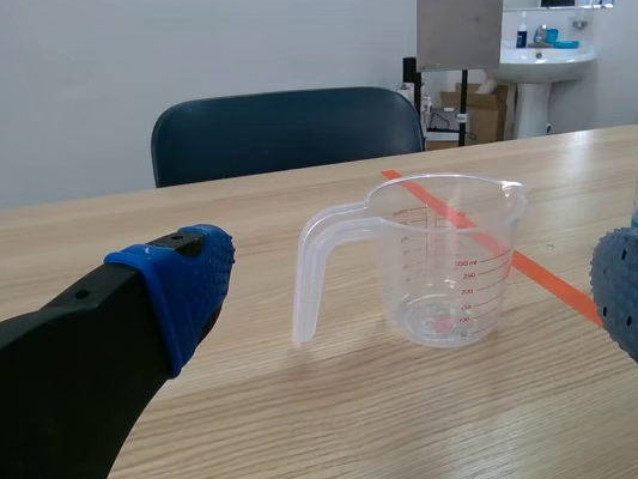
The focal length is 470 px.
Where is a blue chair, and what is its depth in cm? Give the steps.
Location: (280, 133)
Edge pixels: (151, 147), (417, 110)
Size in pixels = √((417 - 151)² + (147 - 110)²) = 269 px
Real size ≈ 39.8 cm
Depth = focal length × real size / size in pixels = 470 × 39.8 / 269 = 69.5 cm
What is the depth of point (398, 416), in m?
0.242
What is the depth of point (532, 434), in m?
0.229
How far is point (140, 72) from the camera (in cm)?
122.0
